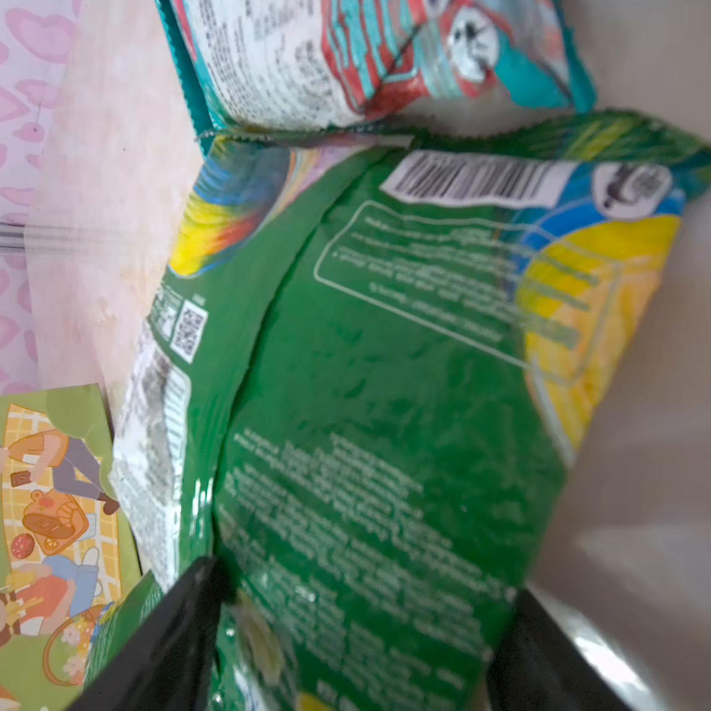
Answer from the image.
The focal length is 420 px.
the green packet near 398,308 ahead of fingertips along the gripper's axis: 1.2 cm
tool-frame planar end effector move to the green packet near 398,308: right: 1.2 cm; up: 5.7 cm
